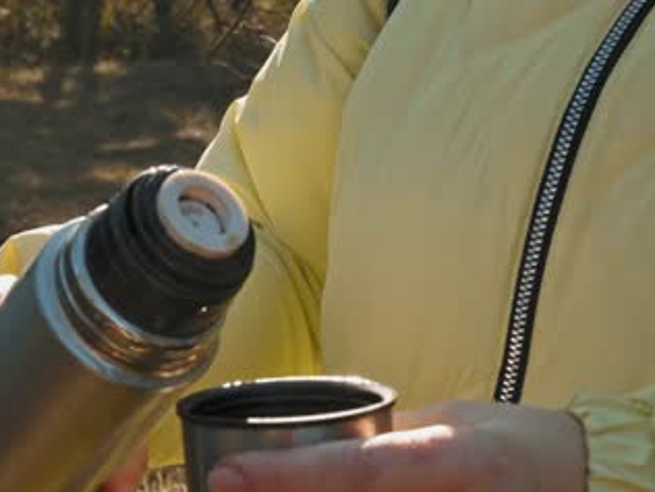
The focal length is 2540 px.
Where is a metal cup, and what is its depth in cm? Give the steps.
Position in the image: (276, 430)
Edges: (187, 470), (396, 397)
Apparent size = √((396 - 187)² + (470 - 397)²) = 221 px
Actual size ≈ 7.0 cm
Distance from the camera = focal length · actual size / apparent size = 2540 · 7.0 / 221 = 80.5 cm
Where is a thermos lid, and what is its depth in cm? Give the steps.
Position in the image: (171, 250)
Edges: (123, 316), (222, 183)
Apparent size = √((222 - 123)² + (316 - 183)²) = 166 px
Actual size ≈ 5.2 cm
Distance from the camera = focal length · actual size / apparent size = 2540 · 5.2 / 166 = 79.6 cm
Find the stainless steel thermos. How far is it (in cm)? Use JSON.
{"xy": [52, 401], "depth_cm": 84.8}
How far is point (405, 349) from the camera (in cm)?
97.3
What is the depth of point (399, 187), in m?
0.977
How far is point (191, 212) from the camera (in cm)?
79.9
